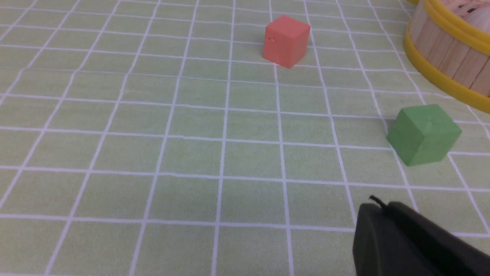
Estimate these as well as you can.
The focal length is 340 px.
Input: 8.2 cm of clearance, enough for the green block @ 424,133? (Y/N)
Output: Y
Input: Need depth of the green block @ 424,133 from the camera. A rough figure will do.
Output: Around 26 cm
